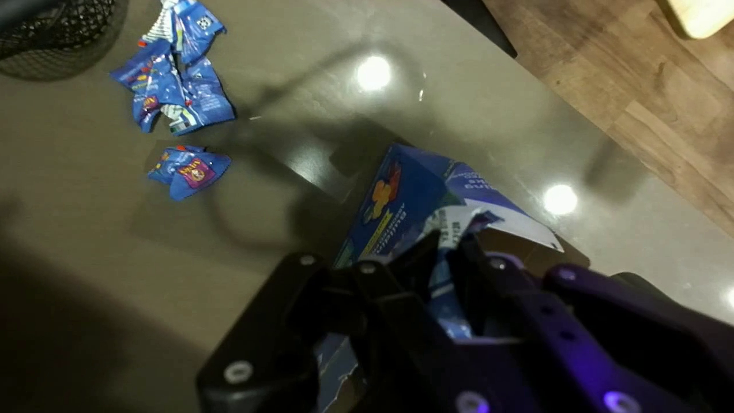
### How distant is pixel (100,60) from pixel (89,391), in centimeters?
Roughly 36.3 cm in a straight line.

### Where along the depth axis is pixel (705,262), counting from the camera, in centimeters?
About 47.3 cm.

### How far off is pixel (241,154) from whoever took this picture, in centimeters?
Estimated at 42.7 cm.

